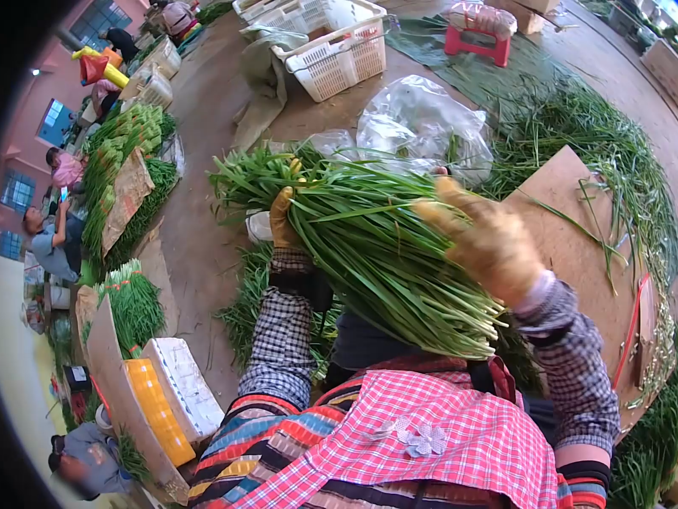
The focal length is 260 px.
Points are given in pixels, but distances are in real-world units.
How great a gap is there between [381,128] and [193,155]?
128.0 cm

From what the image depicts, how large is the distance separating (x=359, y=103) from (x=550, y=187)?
0.93 meters

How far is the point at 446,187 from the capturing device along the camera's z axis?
27.5 cm

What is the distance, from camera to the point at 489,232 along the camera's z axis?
231 millimetres

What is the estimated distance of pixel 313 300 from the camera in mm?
411

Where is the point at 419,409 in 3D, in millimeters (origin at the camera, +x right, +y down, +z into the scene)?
(71, 145, 204)

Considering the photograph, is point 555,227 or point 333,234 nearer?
point 333,234

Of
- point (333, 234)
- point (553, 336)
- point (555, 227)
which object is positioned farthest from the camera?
point (555, 227)

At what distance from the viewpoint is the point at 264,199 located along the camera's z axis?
0.39 m

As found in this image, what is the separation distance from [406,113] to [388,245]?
89.2 centimetres

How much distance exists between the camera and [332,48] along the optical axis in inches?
31.70

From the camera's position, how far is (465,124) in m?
0.78

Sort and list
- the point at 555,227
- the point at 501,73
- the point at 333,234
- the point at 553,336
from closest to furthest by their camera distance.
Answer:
the point at 553,336 → the point at 333,234 → the point at 555,227 → the point at 501,73

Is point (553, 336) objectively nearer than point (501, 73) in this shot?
Yes

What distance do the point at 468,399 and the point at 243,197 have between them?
0.44m

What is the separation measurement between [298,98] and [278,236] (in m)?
1.08

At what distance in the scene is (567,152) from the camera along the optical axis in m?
0.40

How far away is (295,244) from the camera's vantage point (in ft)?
1.32

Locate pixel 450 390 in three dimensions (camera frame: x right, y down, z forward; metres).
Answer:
(0.117, 0.149, 0.236)

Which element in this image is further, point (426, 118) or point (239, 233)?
point (239, 233)

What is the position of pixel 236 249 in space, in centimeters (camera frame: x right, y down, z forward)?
(-45.6, -2.6, 109.4)

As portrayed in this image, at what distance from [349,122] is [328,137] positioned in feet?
0.62

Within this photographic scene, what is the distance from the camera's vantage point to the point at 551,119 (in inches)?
31.33
